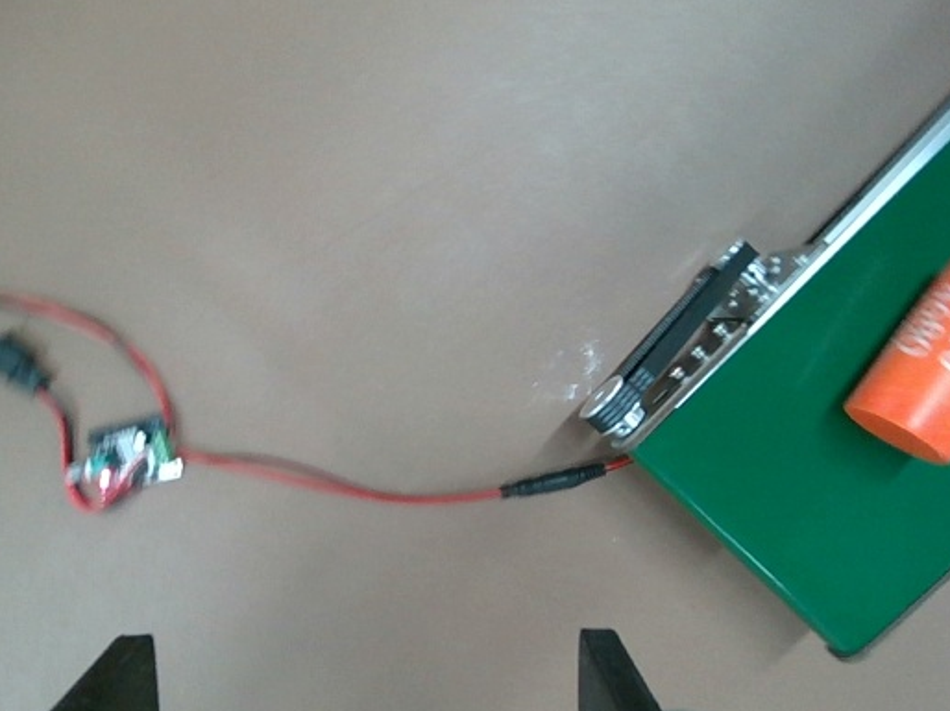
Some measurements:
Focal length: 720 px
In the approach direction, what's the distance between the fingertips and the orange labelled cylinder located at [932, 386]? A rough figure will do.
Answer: ~15 cm.
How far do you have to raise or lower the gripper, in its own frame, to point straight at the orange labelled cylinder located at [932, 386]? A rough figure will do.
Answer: Up by 5 cm.
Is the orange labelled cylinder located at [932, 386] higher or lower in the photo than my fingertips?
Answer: Higher.
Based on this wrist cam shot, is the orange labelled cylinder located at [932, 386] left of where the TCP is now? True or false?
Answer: False.
